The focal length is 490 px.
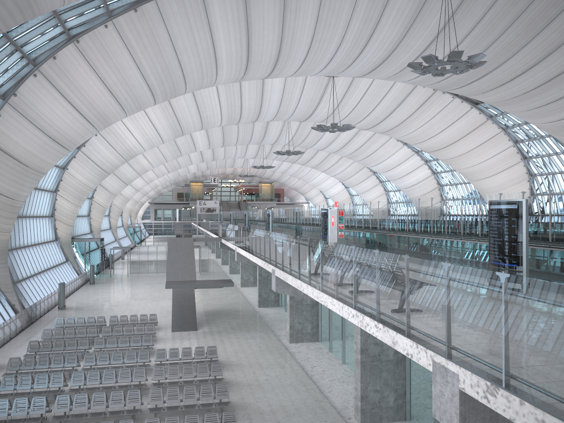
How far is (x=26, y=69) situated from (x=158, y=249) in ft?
100

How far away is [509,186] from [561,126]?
55.7 feet

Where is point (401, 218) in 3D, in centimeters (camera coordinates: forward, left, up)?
(2035, -499, -29)

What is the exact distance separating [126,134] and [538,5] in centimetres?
3357

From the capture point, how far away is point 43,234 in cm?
4136

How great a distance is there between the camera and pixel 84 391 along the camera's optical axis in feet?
56.2

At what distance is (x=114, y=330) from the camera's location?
25.0 metres

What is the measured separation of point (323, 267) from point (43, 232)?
37.8 metres

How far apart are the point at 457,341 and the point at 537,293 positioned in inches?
53.6

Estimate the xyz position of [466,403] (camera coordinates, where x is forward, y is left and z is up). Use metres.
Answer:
(5.19, -1.96, -2.04)

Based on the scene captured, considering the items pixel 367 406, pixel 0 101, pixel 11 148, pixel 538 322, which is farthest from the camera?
pixel 11 148

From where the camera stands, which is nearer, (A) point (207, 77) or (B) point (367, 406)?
(B) point (367, 406)

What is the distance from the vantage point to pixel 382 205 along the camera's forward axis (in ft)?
73.0

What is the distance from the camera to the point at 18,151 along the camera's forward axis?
2699 centimetres

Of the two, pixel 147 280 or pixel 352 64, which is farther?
pixel 147 280

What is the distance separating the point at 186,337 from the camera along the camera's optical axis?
26.2m

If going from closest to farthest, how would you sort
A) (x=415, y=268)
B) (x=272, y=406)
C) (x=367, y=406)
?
1. (x=415, y=268)
2. (x=367, y=406)
3. (x=272, y=406)

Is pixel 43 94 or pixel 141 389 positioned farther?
pixel 43 94

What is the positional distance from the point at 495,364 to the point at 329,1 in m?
25.9

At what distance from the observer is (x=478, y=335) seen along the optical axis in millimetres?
4811

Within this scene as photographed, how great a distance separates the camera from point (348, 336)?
21.2 m

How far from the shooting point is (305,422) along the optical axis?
1542 cm

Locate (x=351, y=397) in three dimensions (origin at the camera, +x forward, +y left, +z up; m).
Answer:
(17.75, -2.53, -6.78)
